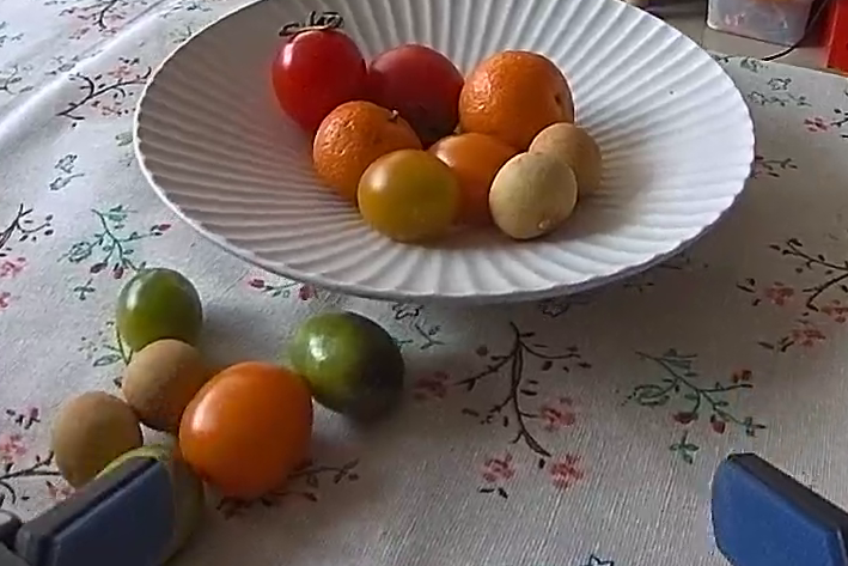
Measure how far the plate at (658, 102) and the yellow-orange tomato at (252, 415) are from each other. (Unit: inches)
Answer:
7.5 in
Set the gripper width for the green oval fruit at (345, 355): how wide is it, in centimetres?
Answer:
3.3 cm
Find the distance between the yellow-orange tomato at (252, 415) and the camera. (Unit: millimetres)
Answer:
214 mm
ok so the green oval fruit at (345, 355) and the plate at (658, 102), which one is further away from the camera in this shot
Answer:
the plate
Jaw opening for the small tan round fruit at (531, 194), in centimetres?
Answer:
2.7 cm
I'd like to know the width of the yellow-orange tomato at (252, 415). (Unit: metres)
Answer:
0.031 m
